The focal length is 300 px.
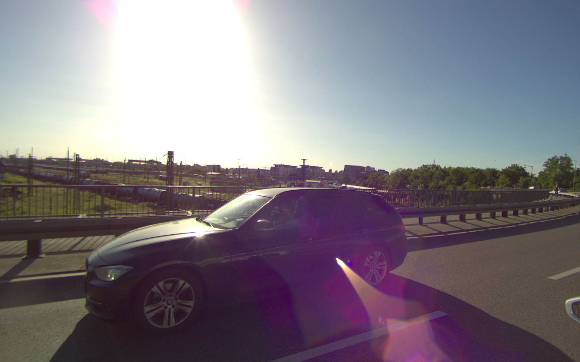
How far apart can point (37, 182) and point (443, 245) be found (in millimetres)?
10048

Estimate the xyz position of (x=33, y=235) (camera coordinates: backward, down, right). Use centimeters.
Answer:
(-521, 89, -453)

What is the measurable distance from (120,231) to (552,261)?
338 inches

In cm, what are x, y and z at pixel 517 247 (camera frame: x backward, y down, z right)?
(-716, 149, 542)

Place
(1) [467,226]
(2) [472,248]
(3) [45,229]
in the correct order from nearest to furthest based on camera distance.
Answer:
(3) [45,229]
(2) [472,248]
(1) [467,226]

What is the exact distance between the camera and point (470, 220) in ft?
38.4

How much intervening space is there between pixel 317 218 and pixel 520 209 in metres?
16.9

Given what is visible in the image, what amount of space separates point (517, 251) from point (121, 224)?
8.39 meters

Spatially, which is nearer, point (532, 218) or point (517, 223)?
point (517, 223)

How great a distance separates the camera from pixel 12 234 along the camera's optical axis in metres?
5.02

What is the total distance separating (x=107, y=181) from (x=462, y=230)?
1071 centimetres

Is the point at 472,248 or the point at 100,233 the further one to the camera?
the point at 472,248

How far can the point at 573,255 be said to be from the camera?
6504 mm

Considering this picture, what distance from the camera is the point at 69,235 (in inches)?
246

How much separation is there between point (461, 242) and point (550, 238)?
3.13m

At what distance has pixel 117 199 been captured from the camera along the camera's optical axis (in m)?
76.5

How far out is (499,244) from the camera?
748 cm

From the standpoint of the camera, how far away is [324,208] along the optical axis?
445 centimetres

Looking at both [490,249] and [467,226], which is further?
[467,226]

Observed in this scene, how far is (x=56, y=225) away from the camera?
5.19 m

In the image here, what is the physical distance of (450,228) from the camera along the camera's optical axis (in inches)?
395

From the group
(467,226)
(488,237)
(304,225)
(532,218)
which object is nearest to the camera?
(304,225)

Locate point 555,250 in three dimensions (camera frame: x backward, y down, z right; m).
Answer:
(-6.97, 1.51, 6.17)
